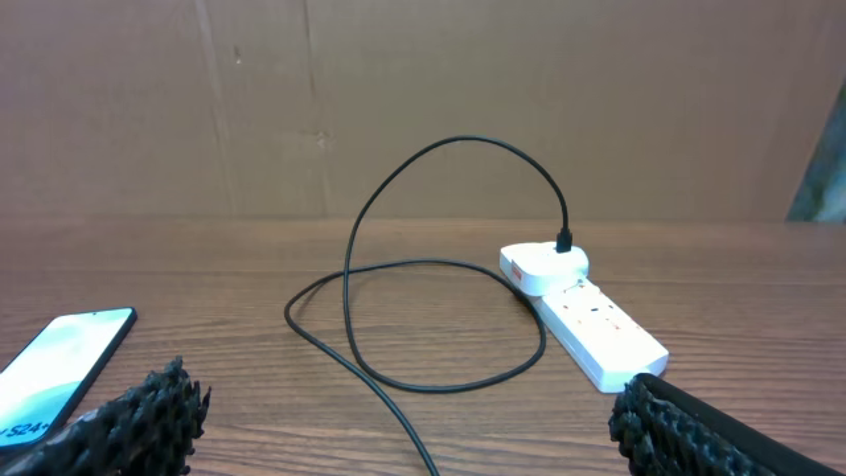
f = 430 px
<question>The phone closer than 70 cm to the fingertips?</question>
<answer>Yep</answer>
